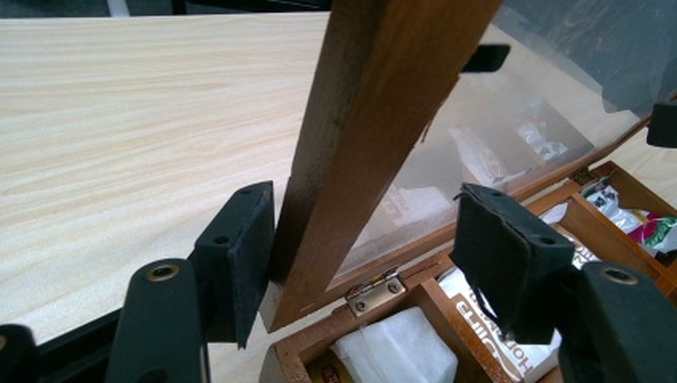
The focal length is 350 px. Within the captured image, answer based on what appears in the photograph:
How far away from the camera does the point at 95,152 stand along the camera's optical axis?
0.202 metres

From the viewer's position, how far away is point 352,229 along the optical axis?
7.5 centimetres

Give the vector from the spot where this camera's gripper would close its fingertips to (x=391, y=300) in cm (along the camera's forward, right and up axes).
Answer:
(1.9, 1.1, -3.4)

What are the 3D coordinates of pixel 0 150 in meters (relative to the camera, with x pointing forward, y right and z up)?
(0.188, -0.184, 0.022)

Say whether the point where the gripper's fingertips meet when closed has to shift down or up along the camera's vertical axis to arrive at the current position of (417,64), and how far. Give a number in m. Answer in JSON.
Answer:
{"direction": "up", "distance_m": 0.024}

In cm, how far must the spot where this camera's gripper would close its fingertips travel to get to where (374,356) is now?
5.0

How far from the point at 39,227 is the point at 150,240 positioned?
5.1cm

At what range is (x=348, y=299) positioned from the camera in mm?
128

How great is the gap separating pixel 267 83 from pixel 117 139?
0.404 ft

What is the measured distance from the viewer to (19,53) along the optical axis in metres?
0.240

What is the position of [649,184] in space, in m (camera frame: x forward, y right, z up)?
(0.337, 0.304, 0.008)

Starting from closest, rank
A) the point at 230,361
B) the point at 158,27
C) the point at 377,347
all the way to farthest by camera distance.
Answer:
the point at 377,347 → the point at 230,361 → the point at 158,27

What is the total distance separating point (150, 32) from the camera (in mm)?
296

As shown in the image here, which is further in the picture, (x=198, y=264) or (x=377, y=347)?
(x=377, y=347)

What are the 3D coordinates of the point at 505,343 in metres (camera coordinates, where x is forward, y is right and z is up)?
(0.147, 0.071, -0.065)

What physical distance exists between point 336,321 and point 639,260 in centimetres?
17.2

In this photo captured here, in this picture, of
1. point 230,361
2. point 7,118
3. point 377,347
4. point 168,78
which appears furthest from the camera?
point 168,78

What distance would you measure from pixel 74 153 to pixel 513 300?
0.757ft

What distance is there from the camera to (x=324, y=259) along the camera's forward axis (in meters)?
0.081

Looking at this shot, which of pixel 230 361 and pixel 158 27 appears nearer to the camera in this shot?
pixel 230 361

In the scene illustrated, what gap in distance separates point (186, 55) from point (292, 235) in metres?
0.274

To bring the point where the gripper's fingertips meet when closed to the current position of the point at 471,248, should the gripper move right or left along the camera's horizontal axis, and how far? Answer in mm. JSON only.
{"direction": "right", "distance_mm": 27}

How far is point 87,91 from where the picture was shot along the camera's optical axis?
0.232 m

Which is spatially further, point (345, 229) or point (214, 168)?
point (214, 168)

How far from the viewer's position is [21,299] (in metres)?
0.145

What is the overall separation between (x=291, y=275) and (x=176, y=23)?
0.324 m

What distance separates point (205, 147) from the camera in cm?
22.5
